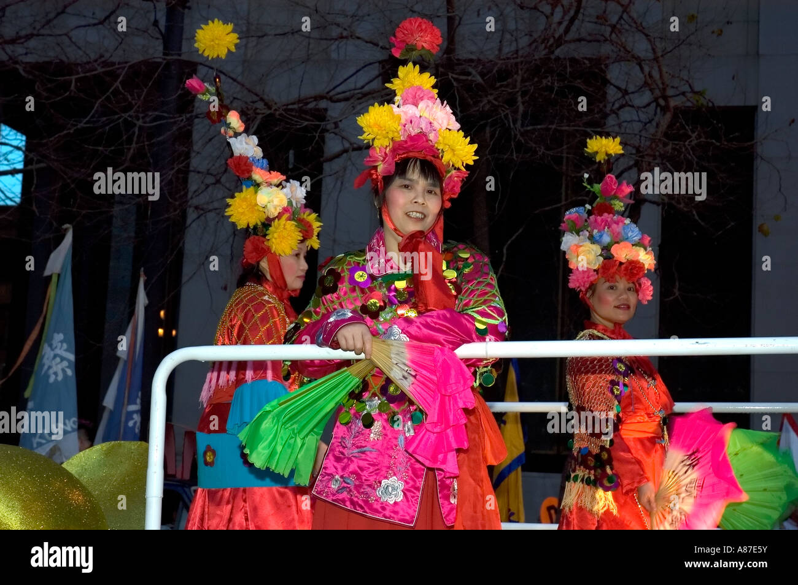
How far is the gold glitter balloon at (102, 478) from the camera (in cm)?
350.4
